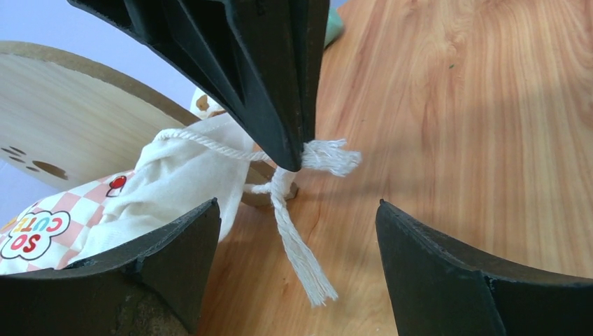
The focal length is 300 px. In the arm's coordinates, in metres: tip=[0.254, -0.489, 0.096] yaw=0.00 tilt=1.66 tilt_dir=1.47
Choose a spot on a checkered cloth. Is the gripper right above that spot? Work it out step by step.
Checkered cloth: at (44, 236)
Spot straight below the gripper: (386, 262)
Offset right in the picture ≈ -0.148 m
Offset up in the picture ≈ 0.013 m
Picture right, in the arm's axes = (cos(yaw), sin(yaw)) = (cos(0.00), sin(0.00)) = (1.000, 0.000)
Picture up, in the arm's axes = (-sin(yaw), cos(yaw)) = (0.000, 1.000)
Move = offset right × picture right + offset up × picture up = -0.148 × (1.000, 0.000) + 0.013 × (0.000, 1.000) = (-0.148, 0.013) m
Target = tip + move = (0.254, -0.489) + (-0.148, 0.013) = (0.106, -0.476) m
Distance to move = √((-0.148)² + 0.013²) = 0.149 m
Lined up (within 0.02 m)? 0.149 ≥ 0.02, so no
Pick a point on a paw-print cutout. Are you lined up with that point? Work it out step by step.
Paw-print cutout: at (17, 155)
Spot straight below the gripper: (386, 262)
Offset right in the picture ≈ -0.334 m
Offset up in the picture ≈ 0.184 m
Picture right, in the arm's axes = (cos(yaw), sin(yaw)) = (cos(0.00), sin(0.00)) = (1.000, 0.000)
Picture up, in the arm's axes = (-sin(yaw), cos(yaw)) = (0.000, 1.000)
Move = offset right × picture right + offset up × picture up = -0.334 × (1.000, 0.000) + 0.184 × (0.000, 1.000) = (-0.334, 0.184) m
Target = tip + move = (0.254, -0.489) + (-0.334, 0.184) = (-0.080, -0.305) m
Distance to move = √((-0.334)² + 0.184²) = 0.381 m
Lined up (within 0.02 m)? 0.381 ≥ 0.02, so no
